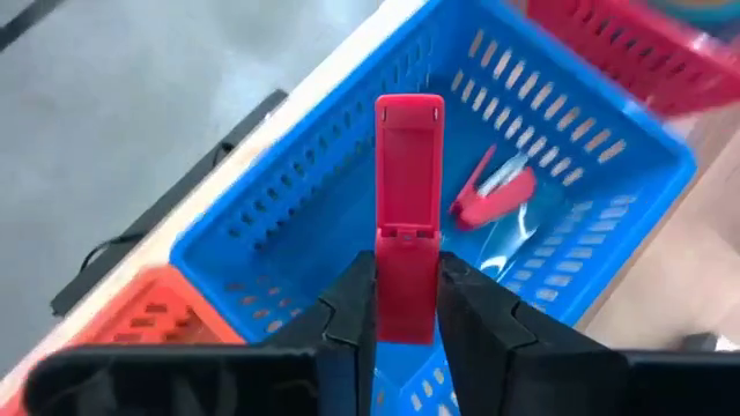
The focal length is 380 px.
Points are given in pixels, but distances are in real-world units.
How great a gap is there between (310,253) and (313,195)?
26 millimetres

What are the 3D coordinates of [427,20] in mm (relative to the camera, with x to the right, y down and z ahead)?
(20, -70, 136)

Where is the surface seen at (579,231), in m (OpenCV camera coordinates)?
(0.080, 0.008, 0.143)

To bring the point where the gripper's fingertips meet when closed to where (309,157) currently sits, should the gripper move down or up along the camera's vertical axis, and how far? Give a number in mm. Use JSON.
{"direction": "up", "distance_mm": 39}

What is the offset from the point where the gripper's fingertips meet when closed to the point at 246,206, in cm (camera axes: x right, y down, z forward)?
(-5.3, -2.1, 1.9)

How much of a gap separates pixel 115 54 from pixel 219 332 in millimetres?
1375

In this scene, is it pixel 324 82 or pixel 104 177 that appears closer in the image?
pixel 324 82

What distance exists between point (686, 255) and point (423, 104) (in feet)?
0.528

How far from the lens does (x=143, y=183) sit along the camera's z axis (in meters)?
1.058

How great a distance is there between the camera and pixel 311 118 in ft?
0.401

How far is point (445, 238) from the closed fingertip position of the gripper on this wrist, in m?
0.065

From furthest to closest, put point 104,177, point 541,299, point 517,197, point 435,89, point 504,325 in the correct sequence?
point 104,177, point 435,89, point 517,197, point 541,299, point 504,325

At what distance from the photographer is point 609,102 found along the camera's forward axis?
0.442 feet

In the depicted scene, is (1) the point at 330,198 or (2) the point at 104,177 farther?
(2) the point at 104,177

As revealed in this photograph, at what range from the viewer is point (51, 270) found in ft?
3.327

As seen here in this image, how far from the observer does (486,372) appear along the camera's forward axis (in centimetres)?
7.1

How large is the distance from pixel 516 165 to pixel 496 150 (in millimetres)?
14

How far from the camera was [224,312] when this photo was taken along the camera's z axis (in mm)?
111

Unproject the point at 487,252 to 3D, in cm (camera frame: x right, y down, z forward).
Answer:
(5.2, 1.8, 16.9)

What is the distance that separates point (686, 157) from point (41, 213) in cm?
139.2

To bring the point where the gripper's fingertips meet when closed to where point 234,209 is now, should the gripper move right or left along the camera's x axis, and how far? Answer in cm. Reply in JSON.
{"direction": "left", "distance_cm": 5.6}

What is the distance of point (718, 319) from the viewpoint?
0.164 m

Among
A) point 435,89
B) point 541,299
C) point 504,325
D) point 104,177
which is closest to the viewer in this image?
point 504,325

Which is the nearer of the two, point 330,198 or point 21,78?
point 330,198

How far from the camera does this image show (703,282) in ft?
0.549

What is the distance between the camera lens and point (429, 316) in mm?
95

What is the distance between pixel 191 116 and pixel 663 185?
3.888 ft
